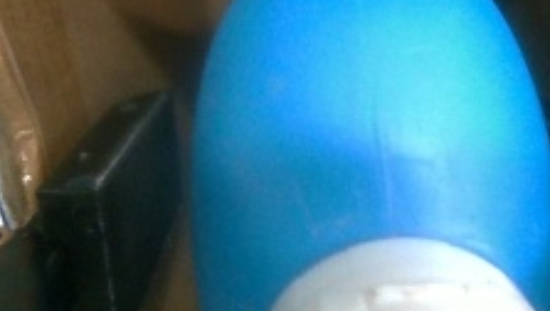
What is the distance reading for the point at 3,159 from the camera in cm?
6.5

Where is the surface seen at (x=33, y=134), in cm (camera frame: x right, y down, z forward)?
(-3.0, -0.3, 6.8)

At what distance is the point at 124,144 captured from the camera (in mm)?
77

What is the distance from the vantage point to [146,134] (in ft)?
0.274

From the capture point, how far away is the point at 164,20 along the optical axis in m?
0.149

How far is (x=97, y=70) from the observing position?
0.090 metres

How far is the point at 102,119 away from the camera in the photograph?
0.086m

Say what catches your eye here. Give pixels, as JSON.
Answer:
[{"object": "blue bottle", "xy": [376, 136]}]

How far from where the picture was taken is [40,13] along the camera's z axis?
0.273ft

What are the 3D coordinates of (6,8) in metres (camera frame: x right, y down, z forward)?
(-0.037, -0.020, 0.074)

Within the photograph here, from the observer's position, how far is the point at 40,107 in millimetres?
70
